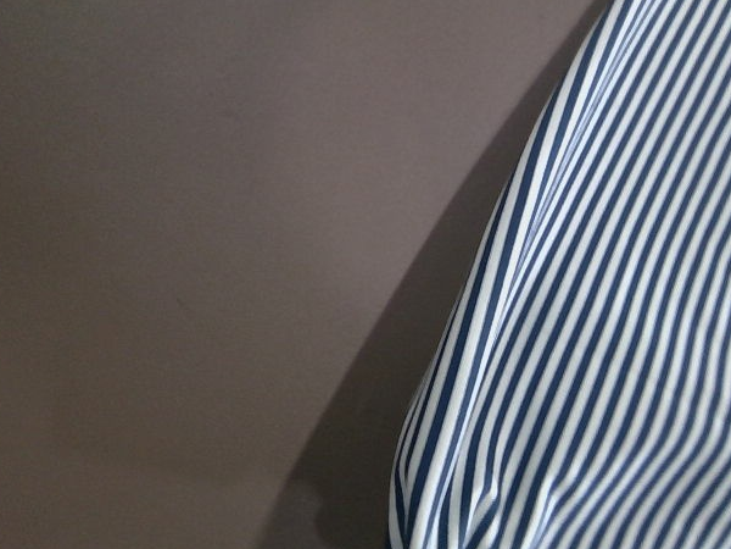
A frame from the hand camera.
1. How far off is the spot at (x=405, y=443) from whoever took this picture (inches)?
~6.7 in
2. Find the distance between the spot at (x=397, y=200) and the camera. Report lengths in inches.
~8.4 in
3. How far does the camera sit from the spot at (x=166, y=42) (inches)?
~8.2 in
4. Tell me the distance from the viewpoint to the spot at (x=104, y=326). Report lengths in inches.
~7.7 in
